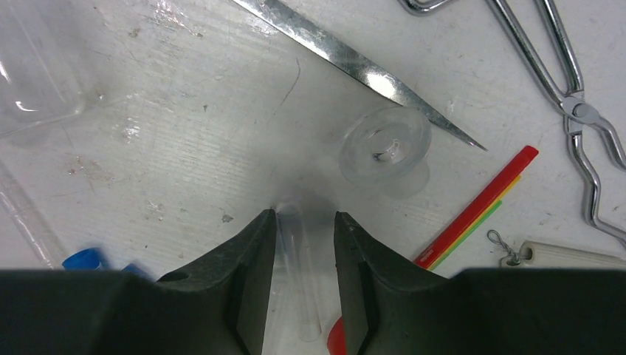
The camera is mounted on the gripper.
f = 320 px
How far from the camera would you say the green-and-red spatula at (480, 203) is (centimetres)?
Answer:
15.0 centimetres
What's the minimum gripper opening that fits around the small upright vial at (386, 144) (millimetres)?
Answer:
42 millimetres
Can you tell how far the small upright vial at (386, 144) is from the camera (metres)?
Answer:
0.141 metres
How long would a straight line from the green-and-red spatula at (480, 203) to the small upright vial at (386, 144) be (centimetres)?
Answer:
5.5 centimetres
